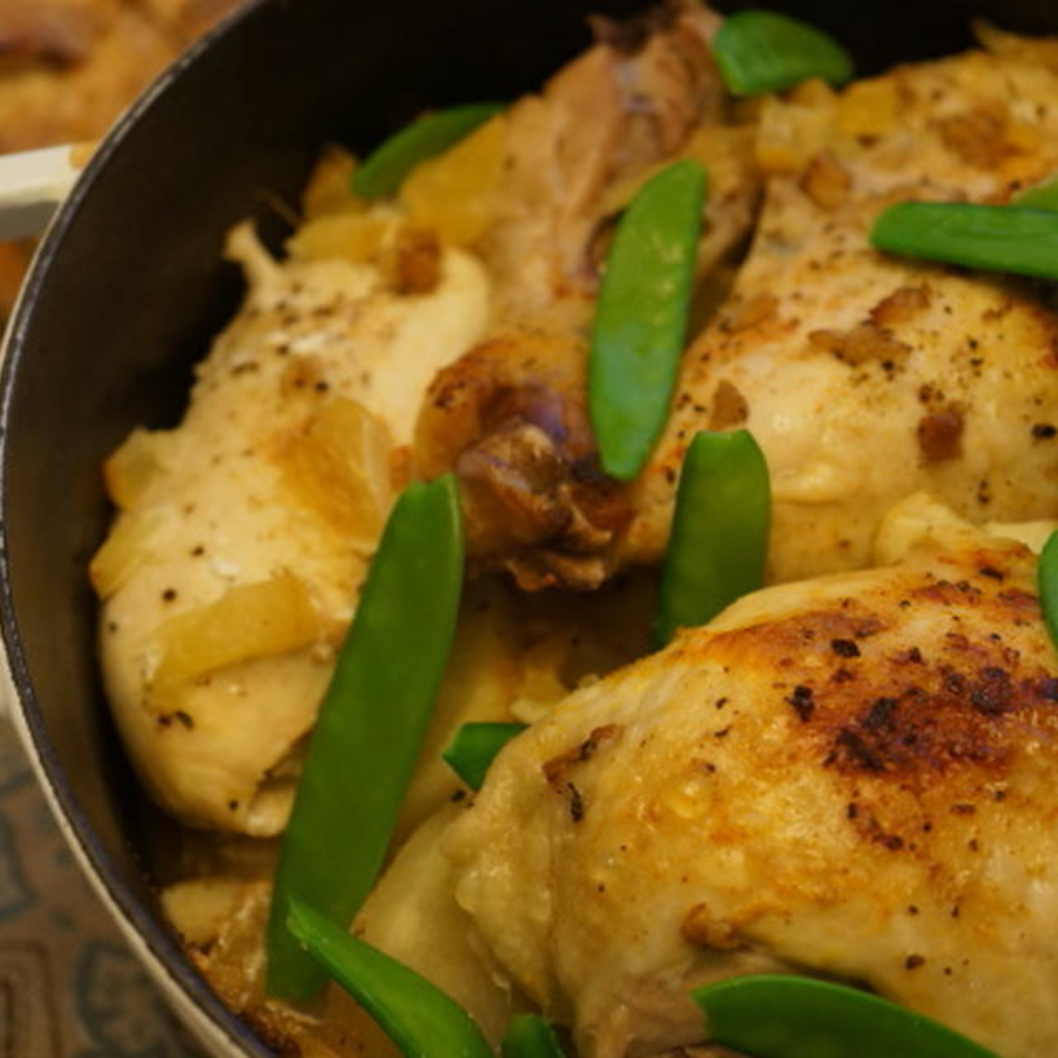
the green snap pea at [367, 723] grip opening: 2 cm
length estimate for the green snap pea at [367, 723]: 9 cm
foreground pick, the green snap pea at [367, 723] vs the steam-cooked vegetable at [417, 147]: the green snap pea
